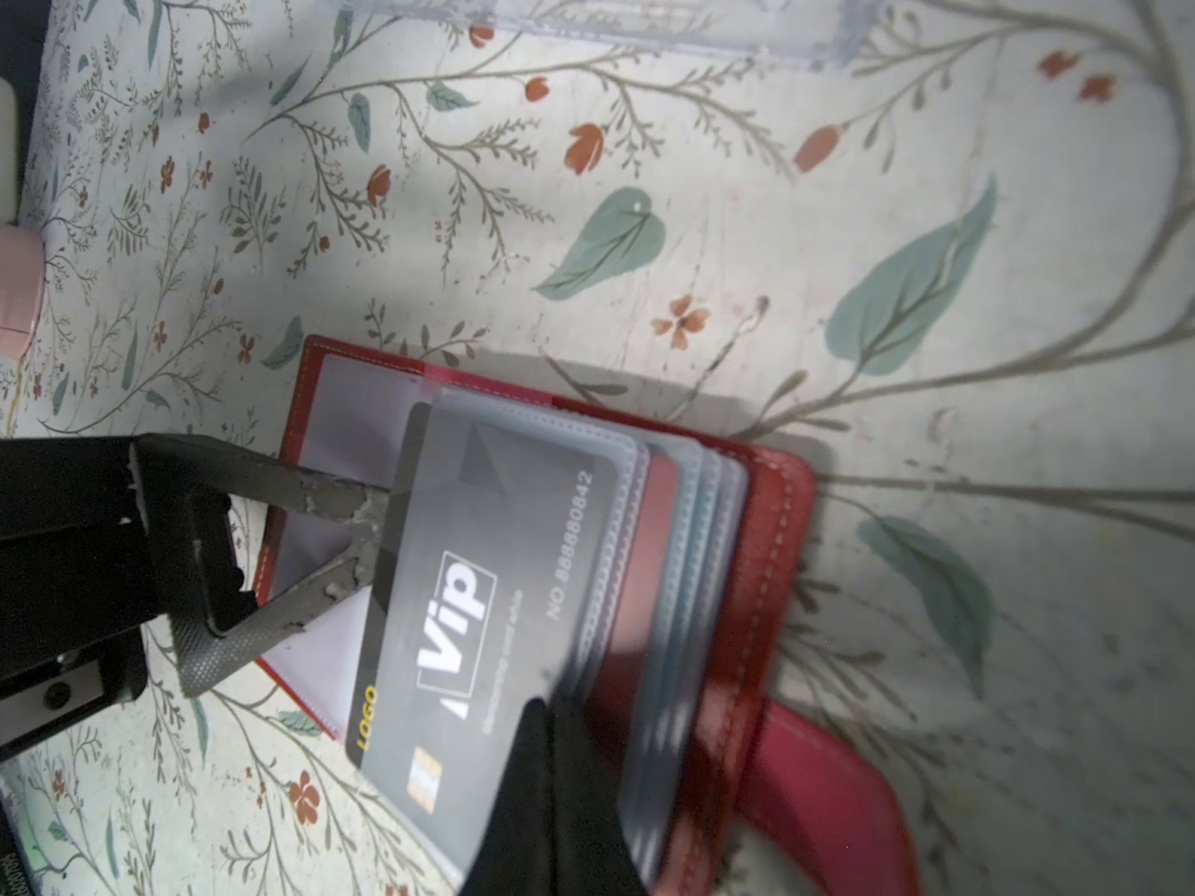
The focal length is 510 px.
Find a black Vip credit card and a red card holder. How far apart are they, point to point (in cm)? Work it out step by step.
Black Vip credit card: pixel (509, 499), depth ~ 10.2 cm
Red card holder: pixel (815, 797), depth ~ 8.6 cm
Gap in the image plane ~ 7.1 cm
Depth gap = 10.2 - 8.6 = 1.6 cm
Straight-line distance = sqrt(gap in the image plane**2 + depth gap**2) = sqrt(7.1**2 + 1.6**2) = 7.3 cm
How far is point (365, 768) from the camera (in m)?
0.116
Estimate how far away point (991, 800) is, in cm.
7.7
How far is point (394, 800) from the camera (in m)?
0.110
